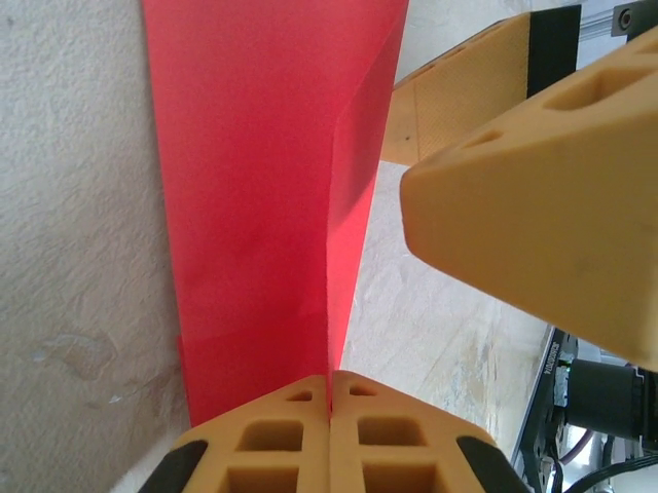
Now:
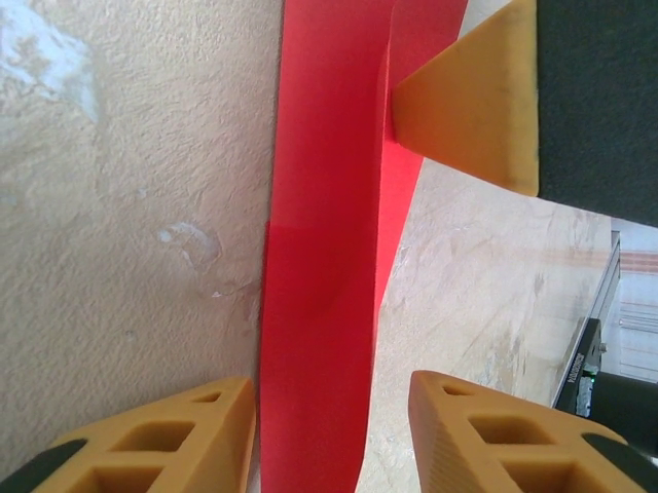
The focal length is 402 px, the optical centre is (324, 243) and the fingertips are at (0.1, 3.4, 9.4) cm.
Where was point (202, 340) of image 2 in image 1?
[101, 452]
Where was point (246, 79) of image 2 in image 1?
[126, 158]
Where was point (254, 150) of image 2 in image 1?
[146, 233]
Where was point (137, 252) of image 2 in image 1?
[1, 382]
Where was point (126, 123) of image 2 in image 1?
out of view
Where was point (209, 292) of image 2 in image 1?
[105, 399]
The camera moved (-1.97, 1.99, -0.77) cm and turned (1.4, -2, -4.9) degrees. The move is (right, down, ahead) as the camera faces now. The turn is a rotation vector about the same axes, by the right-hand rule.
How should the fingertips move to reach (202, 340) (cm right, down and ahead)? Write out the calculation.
In image 1: (101, 452)
Lens distortion: small
Corrected for the turn = (101, 452) rotated by (-1.4, 2, 4.9) degrees = (99, 441)
Parallax in x = 99 - 202 = -103 px
Pixels from centre = 99 - 324 = -225 px
Depth = (focal length · move right - pixels from centre · move ahead) / parallax = (402 · (-1.97) - (-225) · (-0.77)) / (-103) = (-791.94 - 173.25) / (-103) = -965.19 / (-103) = 9.4 cm
Right of the camera = (x - centre x) · depth / focal length = (202 - 324) · 9.4 / 402 = -2.9 cm
Down from the camera = (y - centre y) · depth / focal length = (340 - 243) · 9.4 / 402 = 2.3 cm
From the fingertips = (right, down, depth) - fingertips = (-2.9, 2.3, 9.4) - (0.1, 3.4, 9.4) = (-3.0, -1.1, 0.0) cm
If I closed now, would that point be between the fingertips? maybe
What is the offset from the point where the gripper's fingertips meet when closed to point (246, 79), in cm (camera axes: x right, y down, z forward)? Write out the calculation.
In image 1: (126, 158)
Lens distortion: small
Corrected for the turn = (126, 158) rotated by (-1.4, 2, 4.9) degrees = (151, 154)
Parallax in x = 151 - 246 = -95 px
Pixels from centre = 151 - 324 = -173 px
Depth = (focal length · move right - pixels from centre · move ahead) / parallax = (402 · (-1.97) - (-173) · (-0.77)) / (-95) = (-791.94 - 133.21) / (-95) = -925.15 / (-95) = 9.7 cm
Right of the camera = (x - centre x) · depth / focal length = (246 - 324) · 9.7 / 402 = -1.9 cm
Down from the camera = (y - centre y) · depth / focal length = (79 - 243) · 9.7 / 402 = -4.0 cm
From the fingertips = (right, down, depth) - fingertips = (-1.9, -4.0, 9.7) - (0.1, 3.4, 9.4) = (-2.0, -7.4, 0.3) cm
If I closed now, would that point be between the fingertips? no
